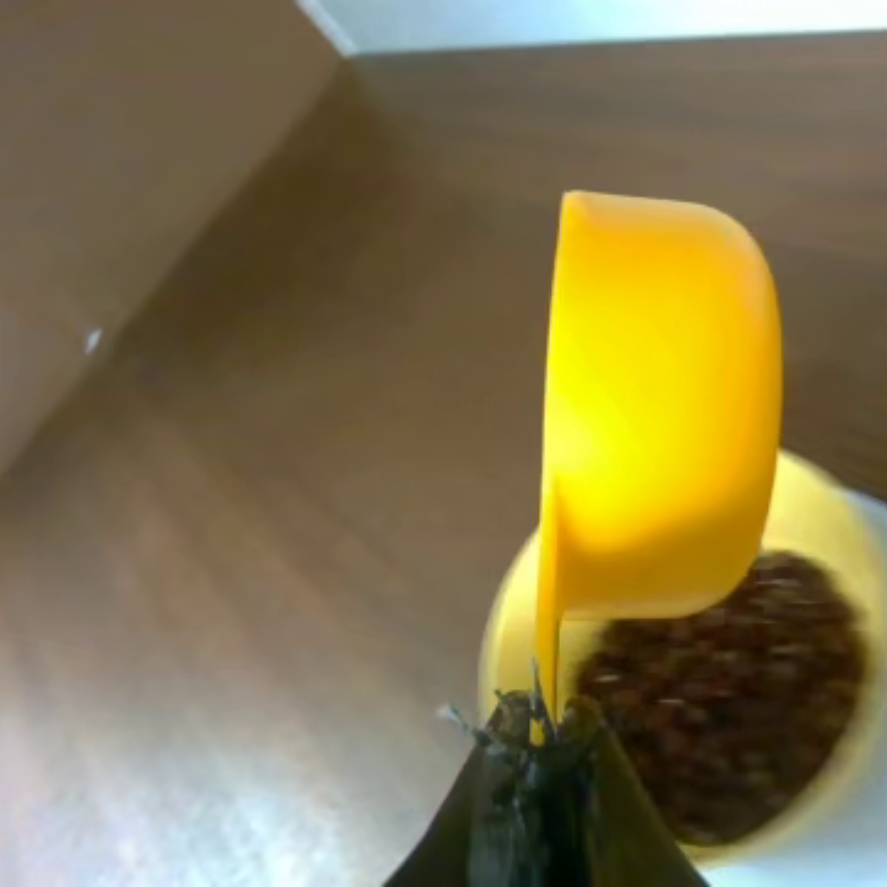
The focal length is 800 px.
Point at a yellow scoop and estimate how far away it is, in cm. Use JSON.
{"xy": [661, 365], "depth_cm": 10.8}
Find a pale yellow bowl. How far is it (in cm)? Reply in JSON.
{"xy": [816, 528], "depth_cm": 22.7}
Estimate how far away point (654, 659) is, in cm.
25.2
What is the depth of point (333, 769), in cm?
37.0
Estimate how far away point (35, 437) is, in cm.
81.2
